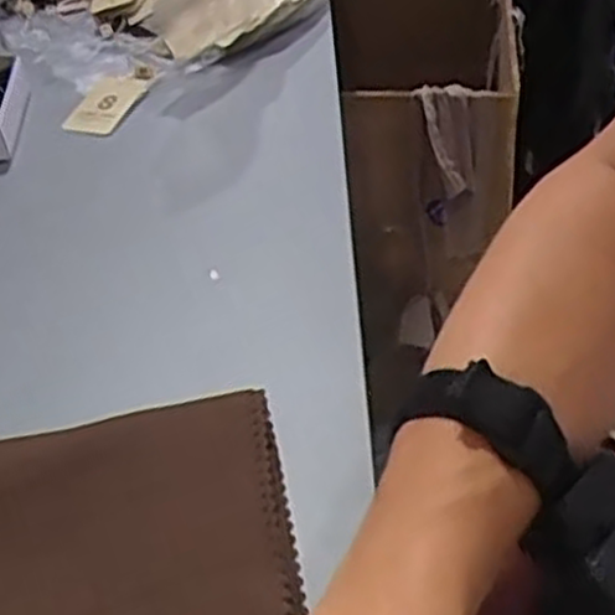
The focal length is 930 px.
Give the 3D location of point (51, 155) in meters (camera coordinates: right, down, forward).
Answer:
(-0.168, -0.099, 0.598)

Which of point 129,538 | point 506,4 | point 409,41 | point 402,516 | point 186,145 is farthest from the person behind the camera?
point 409,41

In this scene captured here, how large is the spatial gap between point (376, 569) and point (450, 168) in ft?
2.26

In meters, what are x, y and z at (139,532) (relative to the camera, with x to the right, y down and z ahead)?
(-0.068, 0.090, 0.379)

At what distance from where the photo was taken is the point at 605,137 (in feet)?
1.24

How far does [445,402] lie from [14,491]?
0.19m

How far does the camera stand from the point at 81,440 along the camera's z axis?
0.41 m

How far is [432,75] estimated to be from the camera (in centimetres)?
141.4

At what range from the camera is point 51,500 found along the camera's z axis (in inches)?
15.41

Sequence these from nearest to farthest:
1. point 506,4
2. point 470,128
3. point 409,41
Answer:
point 470,128 < point 506,4 < point 409,41

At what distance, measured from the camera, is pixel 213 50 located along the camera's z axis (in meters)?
0.67

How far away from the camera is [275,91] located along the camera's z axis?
64.5 centimetres

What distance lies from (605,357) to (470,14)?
1.15m

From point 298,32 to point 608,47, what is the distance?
0.80 meters

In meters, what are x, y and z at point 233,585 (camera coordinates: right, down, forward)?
(-0.028, 0.105, 0.358)

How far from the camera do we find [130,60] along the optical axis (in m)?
0.68

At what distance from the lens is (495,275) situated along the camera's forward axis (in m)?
0.35

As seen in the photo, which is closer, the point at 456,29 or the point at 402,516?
the point at 402,516

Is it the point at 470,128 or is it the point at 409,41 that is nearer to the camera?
the point at 470,128

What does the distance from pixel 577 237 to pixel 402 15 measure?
3.380 ft

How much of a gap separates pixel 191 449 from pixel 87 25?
459mm

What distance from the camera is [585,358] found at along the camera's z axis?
33.5cm

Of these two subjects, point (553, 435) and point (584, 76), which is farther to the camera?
point (584, 76)
